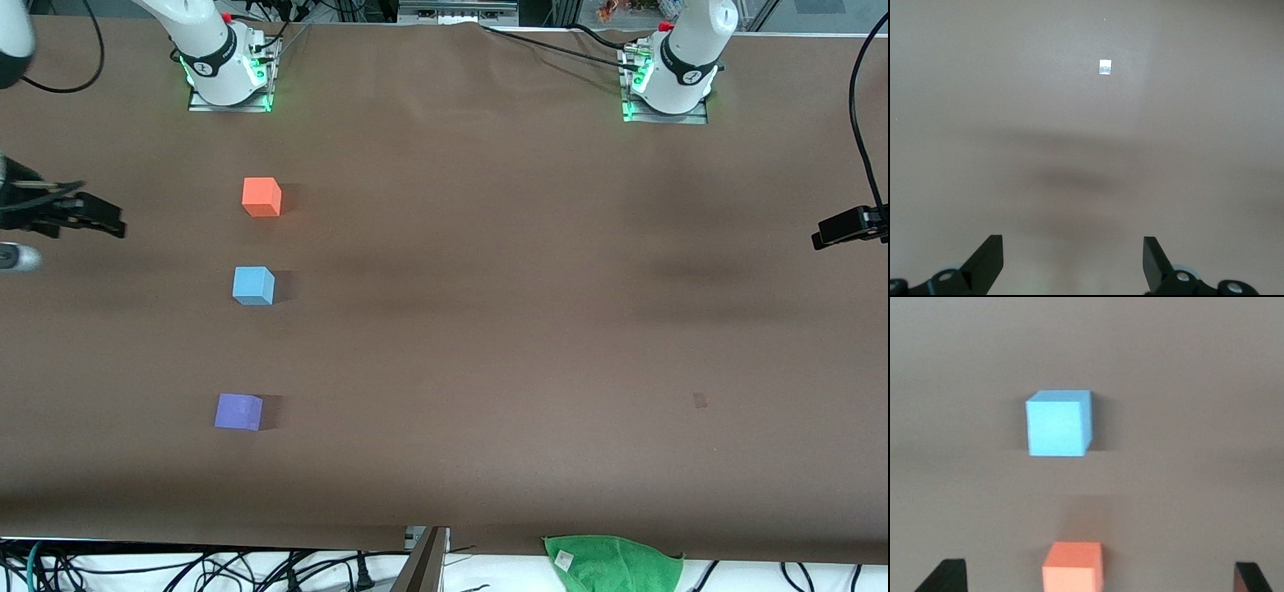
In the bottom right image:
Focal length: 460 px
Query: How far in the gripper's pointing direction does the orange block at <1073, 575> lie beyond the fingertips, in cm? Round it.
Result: 35
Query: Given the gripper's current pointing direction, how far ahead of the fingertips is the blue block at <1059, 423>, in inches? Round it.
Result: 13
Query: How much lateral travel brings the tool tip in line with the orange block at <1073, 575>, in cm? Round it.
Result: 6 left
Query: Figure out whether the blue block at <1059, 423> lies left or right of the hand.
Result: left
